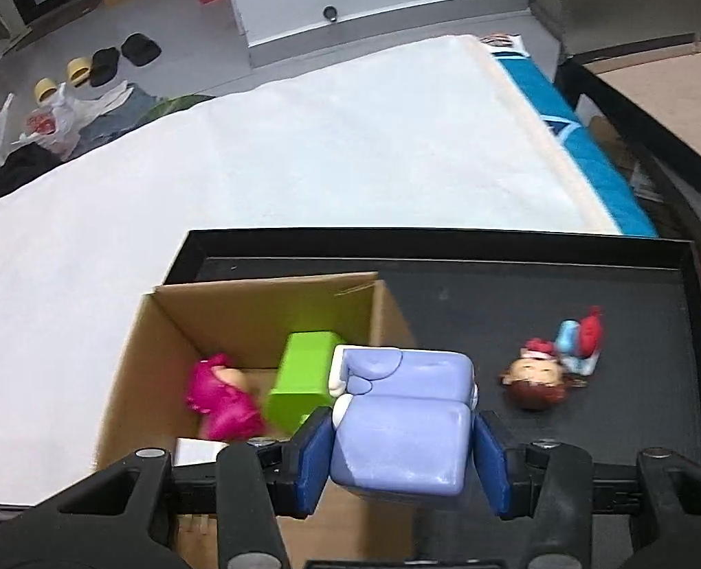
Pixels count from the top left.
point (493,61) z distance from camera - 52.7 cm
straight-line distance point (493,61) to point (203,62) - 136.3 cm
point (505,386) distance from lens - 33.1 cm
